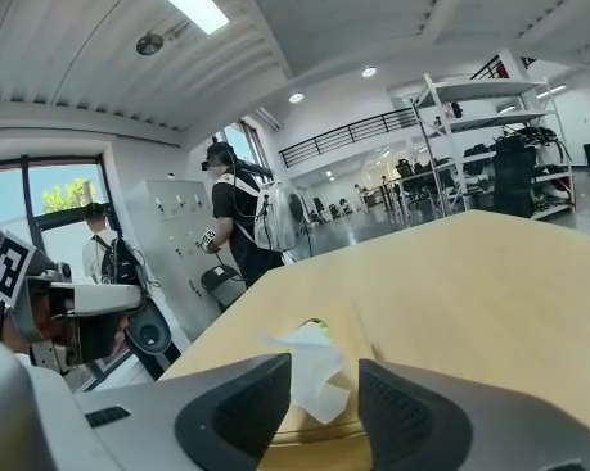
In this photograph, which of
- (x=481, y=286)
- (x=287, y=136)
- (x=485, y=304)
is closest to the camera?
(x=485, y=304)

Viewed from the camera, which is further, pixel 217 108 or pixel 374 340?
pixel 217 108

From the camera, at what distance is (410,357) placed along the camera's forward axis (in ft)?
0.599

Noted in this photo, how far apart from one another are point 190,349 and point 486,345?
597 millimetres

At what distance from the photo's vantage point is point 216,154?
1.311 m

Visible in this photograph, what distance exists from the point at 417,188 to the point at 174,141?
14.601 feet

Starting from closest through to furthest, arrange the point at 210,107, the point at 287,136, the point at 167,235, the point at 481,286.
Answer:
the point at 481,286 → the point at 167,235 → the point at 210,107 → the point at 287,136

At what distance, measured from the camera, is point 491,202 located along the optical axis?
1.412 m

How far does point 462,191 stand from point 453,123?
0.706 m

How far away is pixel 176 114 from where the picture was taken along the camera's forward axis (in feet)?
7.693

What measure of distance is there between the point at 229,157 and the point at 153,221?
1.054 m

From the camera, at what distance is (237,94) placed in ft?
7.869

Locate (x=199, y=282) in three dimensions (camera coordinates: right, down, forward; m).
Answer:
(-0.975, 0.456, 1.885)

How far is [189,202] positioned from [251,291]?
1.850 metres

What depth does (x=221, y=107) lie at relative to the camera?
250.9 cm

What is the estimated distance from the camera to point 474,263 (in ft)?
0.992

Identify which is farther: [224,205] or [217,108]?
[217,108]

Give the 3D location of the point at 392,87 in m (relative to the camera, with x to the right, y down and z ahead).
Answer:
(2.471, -4.171, 4.393)

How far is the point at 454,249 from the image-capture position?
40.2cm

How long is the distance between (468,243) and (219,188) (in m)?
1.270

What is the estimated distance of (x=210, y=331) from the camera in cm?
49.6

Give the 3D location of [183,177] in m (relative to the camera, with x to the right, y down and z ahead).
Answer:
(-1.655, -0.877, 2.765)

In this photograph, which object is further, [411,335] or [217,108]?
[217,108]
